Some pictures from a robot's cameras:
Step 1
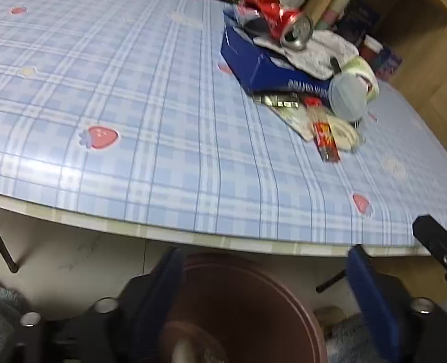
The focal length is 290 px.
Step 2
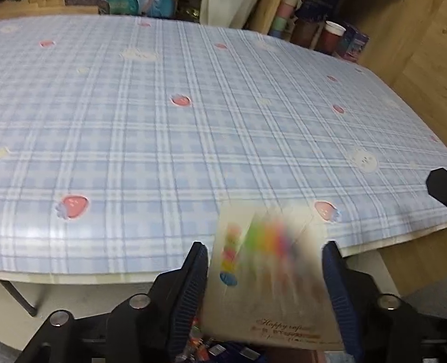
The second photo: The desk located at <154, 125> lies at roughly 322 mm from the camera.
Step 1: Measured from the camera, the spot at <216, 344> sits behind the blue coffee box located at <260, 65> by 187 mm.
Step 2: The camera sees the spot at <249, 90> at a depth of 440 mm.
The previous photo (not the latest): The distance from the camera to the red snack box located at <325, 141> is 297 mm.
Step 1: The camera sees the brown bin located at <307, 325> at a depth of 331 mm.
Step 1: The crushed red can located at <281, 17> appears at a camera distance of 297 mm.
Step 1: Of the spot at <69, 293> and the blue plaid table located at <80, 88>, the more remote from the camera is the spot at <69, 293>.
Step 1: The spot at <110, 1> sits 370 mm from the camera.
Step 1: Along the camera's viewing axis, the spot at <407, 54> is 767 mm out.
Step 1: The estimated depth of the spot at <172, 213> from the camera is 200 mm.
